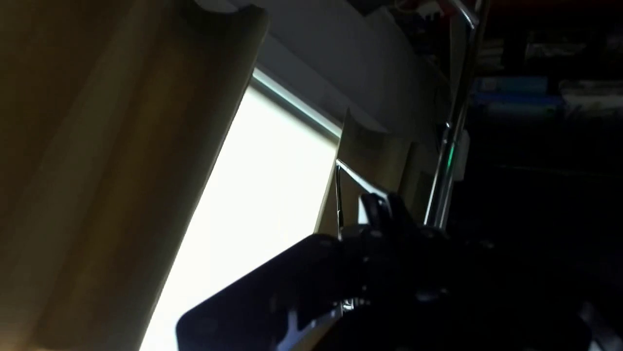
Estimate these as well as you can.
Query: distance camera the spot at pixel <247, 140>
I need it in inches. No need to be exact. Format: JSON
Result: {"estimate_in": 50}
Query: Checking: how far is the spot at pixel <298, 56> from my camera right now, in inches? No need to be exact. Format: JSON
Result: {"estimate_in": 56}
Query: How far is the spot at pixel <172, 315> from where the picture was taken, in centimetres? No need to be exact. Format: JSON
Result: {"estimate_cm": 110}
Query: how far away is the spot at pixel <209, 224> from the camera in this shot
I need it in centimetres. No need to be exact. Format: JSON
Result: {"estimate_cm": 117}
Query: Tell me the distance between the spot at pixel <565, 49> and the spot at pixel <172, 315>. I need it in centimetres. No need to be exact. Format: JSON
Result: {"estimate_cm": 184}
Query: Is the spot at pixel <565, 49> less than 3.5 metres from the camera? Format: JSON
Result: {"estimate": true}
